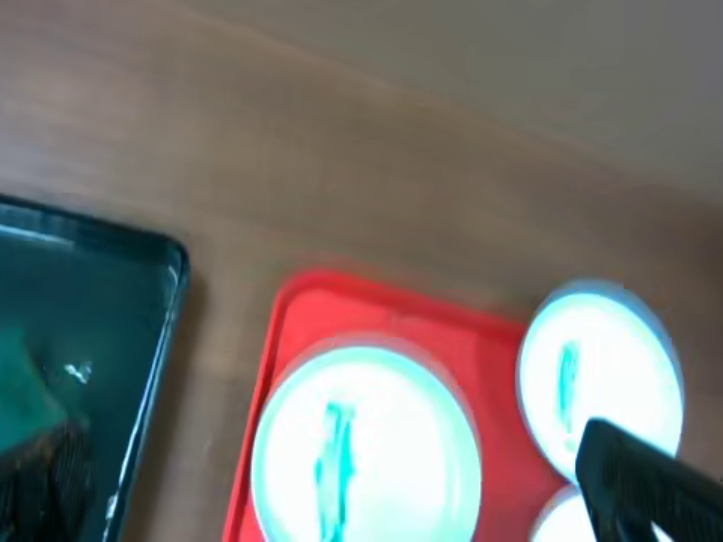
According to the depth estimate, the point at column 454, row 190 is 541 millimeters from the camera.
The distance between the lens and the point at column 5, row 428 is 286 millimeters.
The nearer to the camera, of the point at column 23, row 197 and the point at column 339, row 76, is the point at column 23, row 197.
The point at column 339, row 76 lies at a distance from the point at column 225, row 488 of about 434 millimeters.
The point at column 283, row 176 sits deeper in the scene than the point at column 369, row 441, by 77 millimeters.
